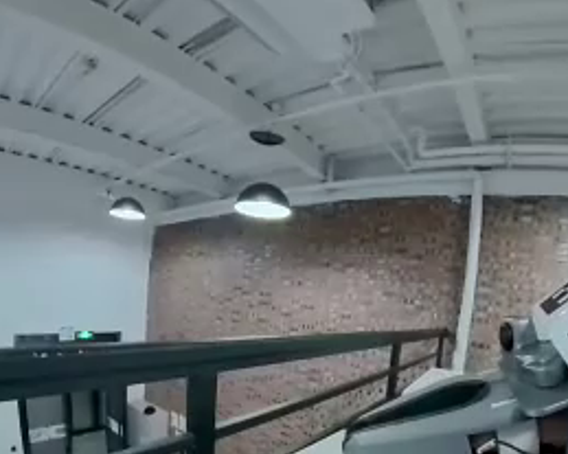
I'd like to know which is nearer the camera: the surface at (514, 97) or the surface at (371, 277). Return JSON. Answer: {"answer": "surface at (514, 97)"}
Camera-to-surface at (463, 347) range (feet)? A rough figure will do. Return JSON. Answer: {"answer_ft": 9}
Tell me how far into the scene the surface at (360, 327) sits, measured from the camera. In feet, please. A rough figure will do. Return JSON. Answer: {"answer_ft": 12}
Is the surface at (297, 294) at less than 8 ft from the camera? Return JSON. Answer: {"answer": false}
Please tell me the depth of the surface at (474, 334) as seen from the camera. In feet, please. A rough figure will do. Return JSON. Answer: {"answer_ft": 10}
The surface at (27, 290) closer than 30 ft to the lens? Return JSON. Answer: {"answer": true}
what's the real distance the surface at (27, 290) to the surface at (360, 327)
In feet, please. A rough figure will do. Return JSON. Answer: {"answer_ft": 17}
